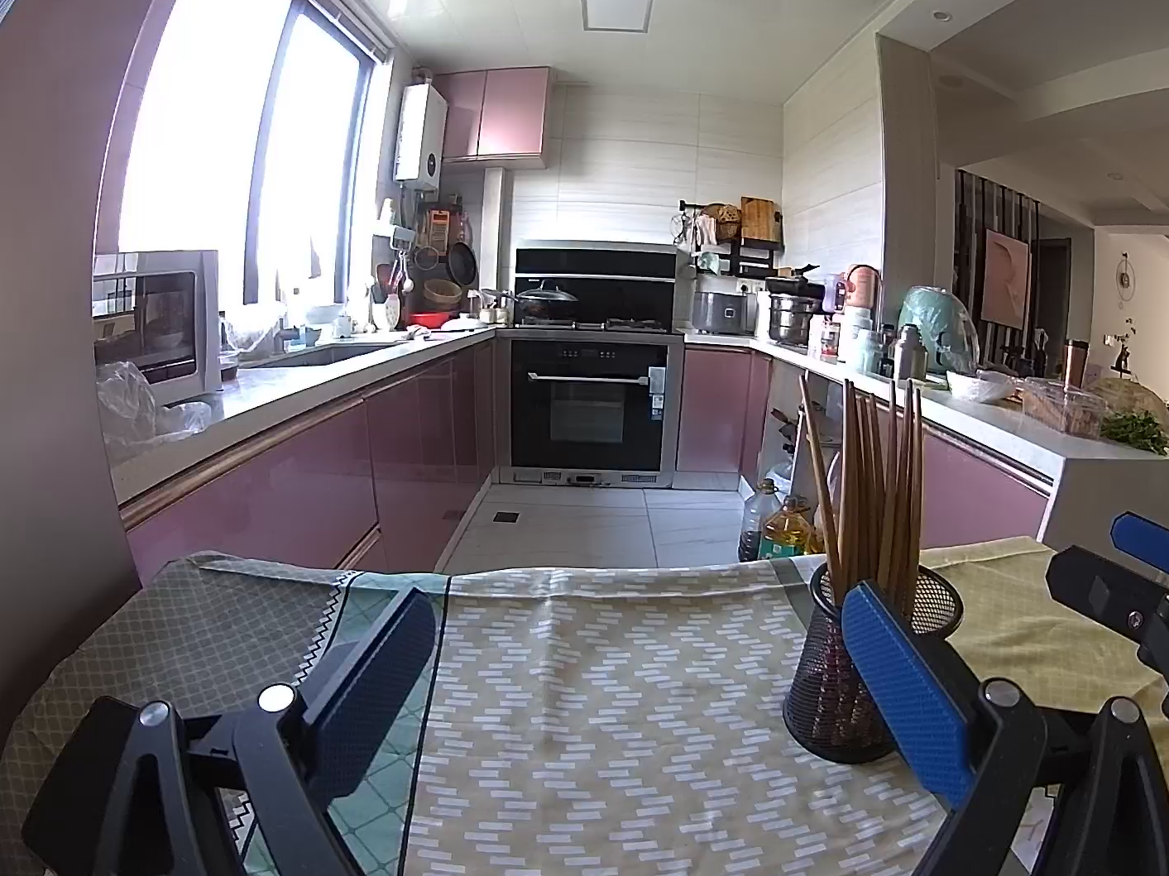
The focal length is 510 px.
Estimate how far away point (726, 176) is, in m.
2.689
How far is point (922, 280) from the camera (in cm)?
170.2
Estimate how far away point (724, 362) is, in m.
2.431
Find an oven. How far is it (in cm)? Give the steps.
Position in the image: (591, 403)
Opposite edges: (500, 404), (678, 410)
Size in the image = sqrt((678 - 500)^2 + (410 - 404)^2) = 178 px
Real size: about 87.2 cm
Distance from the camera = focal length * real size / size in the image = 510 * 87.2 / 178 = 249.8 cm
